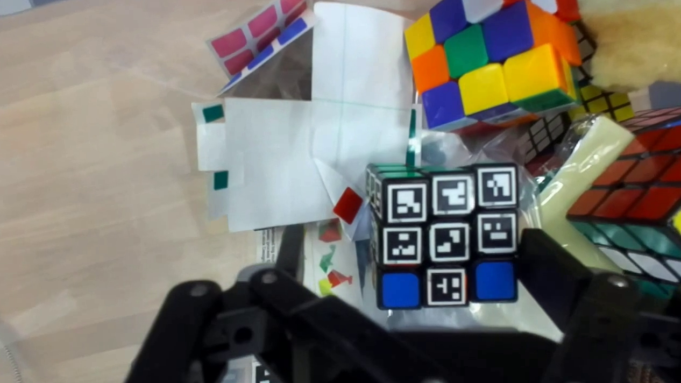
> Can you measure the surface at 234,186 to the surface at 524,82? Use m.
0.125 m.
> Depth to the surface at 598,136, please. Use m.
0.187 m.
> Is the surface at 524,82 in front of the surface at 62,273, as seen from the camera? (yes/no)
Yes.
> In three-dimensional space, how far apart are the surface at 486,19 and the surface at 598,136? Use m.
0.080 m.
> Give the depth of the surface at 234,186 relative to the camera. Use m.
0.168 m.
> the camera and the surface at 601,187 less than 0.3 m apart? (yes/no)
Yes.
